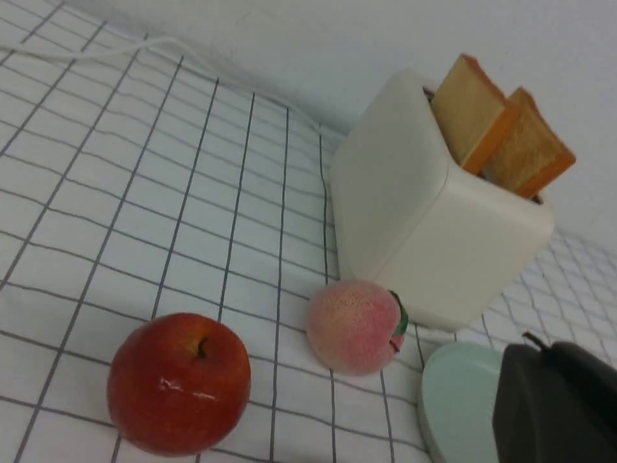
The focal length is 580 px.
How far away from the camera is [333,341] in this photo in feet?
1.40

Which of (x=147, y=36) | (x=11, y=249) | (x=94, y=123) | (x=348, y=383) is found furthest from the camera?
(x=147, y=36)

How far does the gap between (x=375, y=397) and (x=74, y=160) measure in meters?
0.33

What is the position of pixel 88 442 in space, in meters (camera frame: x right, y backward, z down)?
(-0.124, -0.330, 0.119)

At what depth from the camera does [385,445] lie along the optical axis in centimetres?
44.8

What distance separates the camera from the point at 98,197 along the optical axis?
1.605 feet

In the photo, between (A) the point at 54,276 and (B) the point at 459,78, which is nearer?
(A) the point at 54,276

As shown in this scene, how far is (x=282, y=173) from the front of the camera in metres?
0.68

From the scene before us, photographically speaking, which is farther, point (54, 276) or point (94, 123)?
point (94, 123)

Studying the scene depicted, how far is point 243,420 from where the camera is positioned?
0.40 m

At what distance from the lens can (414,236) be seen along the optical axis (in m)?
0.45

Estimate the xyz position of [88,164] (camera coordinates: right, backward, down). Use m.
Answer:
(-0.193, -0.514, -0.058)

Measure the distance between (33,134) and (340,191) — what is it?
0.975ft

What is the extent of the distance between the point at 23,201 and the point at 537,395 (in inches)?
16.98

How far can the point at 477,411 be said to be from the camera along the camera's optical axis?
1.685 ft

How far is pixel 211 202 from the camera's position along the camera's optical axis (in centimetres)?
56.6

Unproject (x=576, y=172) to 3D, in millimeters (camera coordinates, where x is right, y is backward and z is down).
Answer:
(386, -838, -86)

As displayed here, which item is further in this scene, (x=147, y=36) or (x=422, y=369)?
(x=147, y=36)

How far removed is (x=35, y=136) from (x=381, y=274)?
31.8 centimetres

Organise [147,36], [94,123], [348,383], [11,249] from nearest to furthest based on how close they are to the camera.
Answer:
[11,249]
[348,383]
[94,123]
[147,36]

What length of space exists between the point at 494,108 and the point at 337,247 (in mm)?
230

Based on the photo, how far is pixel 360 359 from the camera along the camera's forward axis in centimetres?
41.9

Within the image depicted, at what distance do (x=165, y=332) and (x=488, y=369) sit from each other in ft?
1.17
